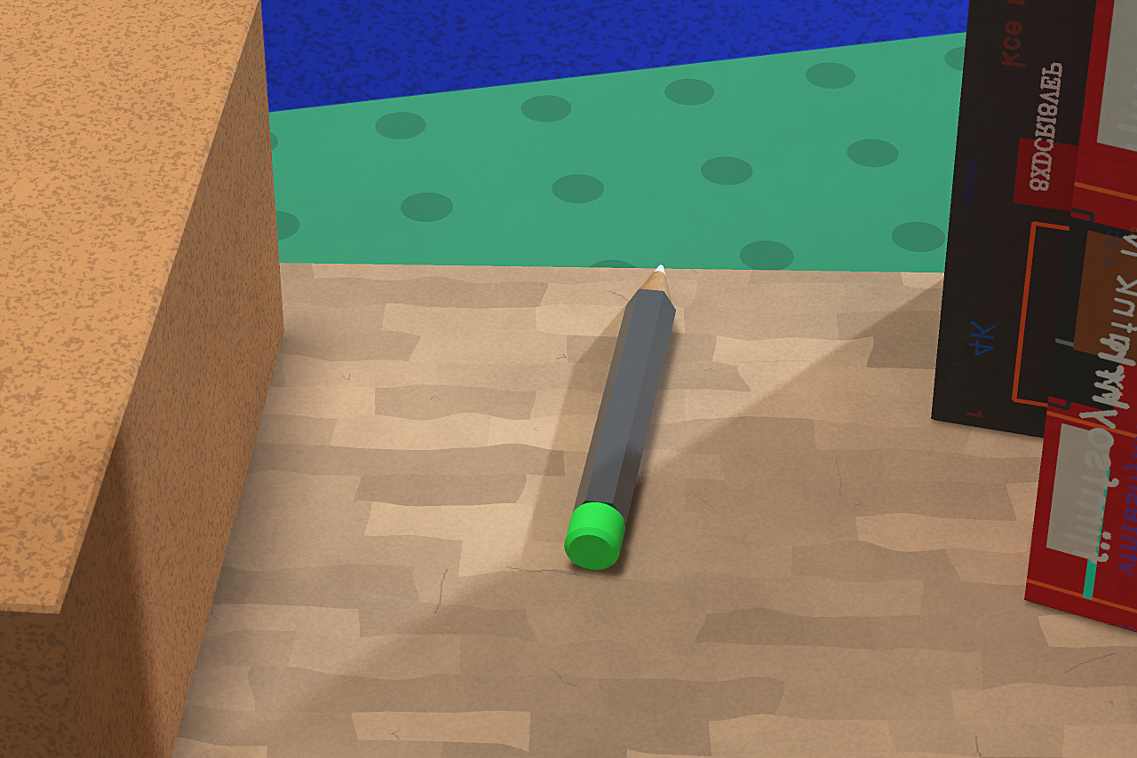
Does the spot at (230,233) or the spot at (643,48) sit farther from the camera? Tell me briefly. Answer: Farther: the spot at (643,48)
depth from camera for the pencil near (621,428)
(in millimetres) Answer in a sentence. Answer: Its depth is about 570 millimeters.
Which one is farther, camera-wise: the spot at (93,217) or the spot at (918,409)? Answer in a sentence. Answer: It would be the spot at (918,409).
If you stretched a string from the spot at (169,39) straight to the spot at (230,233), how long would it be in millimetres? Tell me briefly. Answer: About 37 millimeters, straight-line.
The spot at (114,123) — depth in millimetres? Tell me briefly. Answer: About 525 millimeters.
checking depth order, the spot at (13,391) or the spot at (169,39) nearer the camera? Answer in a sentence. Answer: The spot at (13,391) is nearer the lens.
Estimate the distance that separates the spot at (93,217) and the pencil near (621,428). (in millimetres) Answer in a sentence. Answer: My estimate is 117 millimeters.
